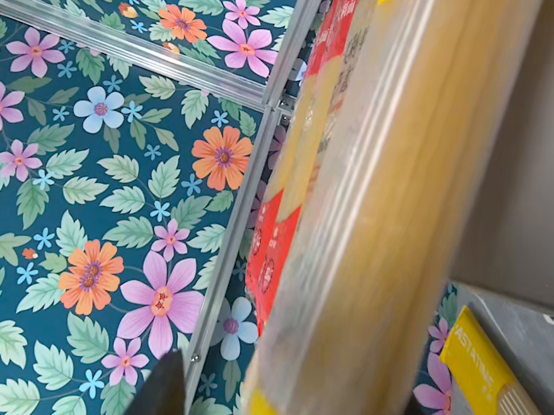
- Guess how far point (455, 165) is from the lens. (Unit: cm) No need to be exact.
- It's 7 cm away.
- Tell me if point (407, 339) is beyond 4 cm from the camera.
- Yes.
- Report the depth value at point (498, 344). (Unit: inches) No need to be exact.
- That's 25 in.
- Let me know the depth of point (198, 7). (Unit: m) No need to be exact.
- Roughly 0.64 m from the viewpoint.
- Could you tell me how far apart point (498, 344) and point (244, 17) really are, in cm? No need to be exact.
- roughly 57 cm
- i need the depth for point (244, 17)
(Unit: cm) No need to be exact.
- I'd estimate 63 cm.
